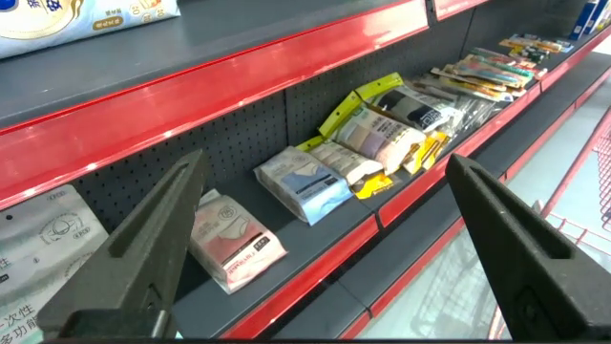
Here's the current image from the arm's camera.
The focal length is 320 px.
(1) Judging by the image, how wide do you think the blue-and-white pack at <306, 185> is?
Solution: Something like 12.7 cm.
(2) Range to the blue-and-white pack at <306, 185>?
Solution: Somewhere near 67.1 cm.
